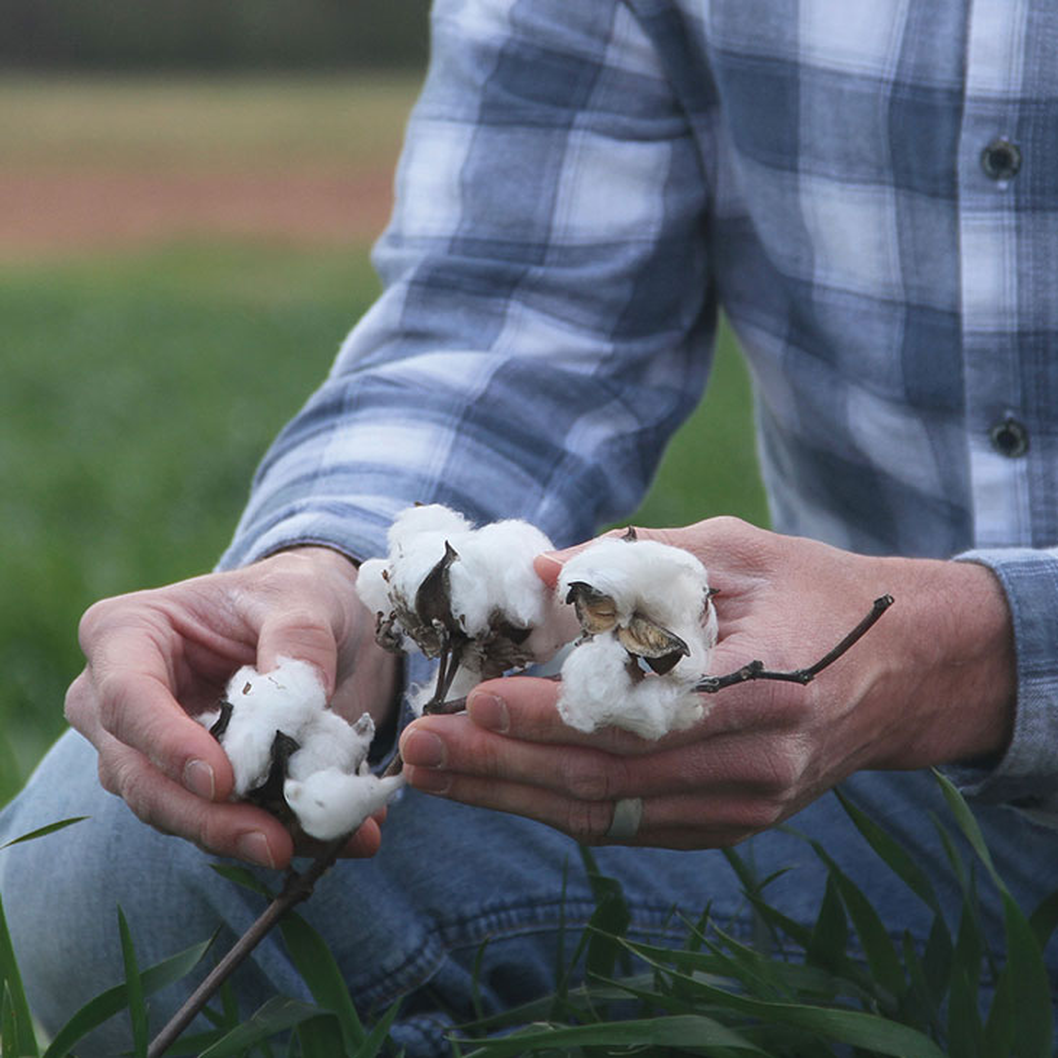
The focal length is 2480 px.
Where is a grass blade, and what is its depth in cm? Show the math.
Pixel: (815, 1018)
Edges: (626, 942), (942, 1052)
Apparent size = √((942 − 626)² + (1052 − 942)²) = 335 px
True size ≈ 9.9 cm
Depth = focal length × true size / apparent size = 2480 × 9.9 / 335 = 73.3 cm
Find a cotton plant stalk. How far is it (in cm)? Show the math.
Pixel: (473, 644)
Edges: (235, 789), (890, 597)
Apparent size = √((890 − 235)² + (789 − 597)²) = 683 px
True size ≈ 19.1 cm
Depth = focal length × true size / apparent size = 2480 × 19.1 / 683 = 69.4 cm
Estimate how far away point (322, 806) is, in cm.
69.8
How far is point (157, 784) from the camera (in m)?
0.731
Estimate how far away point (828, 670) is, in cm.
70.9
